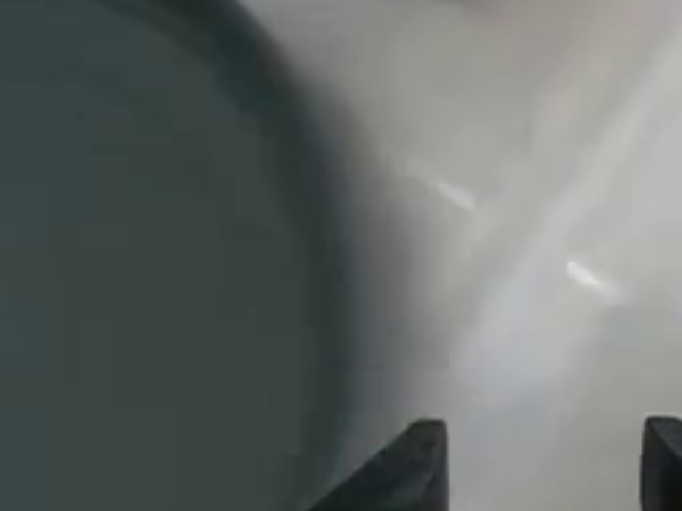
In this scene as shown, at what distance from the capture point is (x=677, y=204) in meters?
0.182

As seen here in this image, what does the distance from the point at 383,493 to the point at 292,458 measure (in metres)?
0.122

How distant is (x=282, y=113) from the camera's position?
0.695 ft

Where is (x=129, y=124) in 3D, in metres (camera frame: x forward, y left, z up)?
(0.221, 0.050, 0.031)

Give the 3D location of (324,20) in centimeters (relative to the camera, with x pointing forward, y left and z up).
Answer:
(21.4, 0.3, 5.6)

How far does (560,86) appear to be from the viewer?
0.635 ft

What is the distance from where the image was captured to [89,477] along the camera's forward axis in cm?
21.8

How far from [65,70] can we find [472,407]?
13.0cm

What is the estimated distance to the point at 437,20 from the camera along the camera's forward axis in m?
0.205

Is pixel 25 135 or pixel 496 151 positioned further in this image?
pixel 25 135

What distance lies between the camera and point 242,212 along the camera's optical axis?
0.208 m

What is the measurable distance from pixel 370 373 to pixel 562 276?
0.163ft

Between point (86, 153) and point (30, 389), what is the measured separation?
60 mm

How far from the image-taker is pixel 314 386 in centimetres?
19.8

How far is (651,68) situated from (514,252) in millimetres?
51

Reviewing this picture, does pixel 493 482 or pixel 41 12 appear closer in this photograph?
pixel 493 482

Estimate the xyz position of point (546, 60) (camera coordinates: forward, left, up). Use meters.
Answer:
(0.195, -0.047, 0.045)

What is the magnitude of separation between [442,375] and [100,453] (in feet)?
0.282

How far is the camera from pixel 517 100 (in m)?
0.197

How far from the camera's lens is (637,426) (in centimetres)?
18.0

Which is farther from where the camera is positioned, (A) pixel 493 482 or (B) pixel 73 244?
(B) pixel 73 244
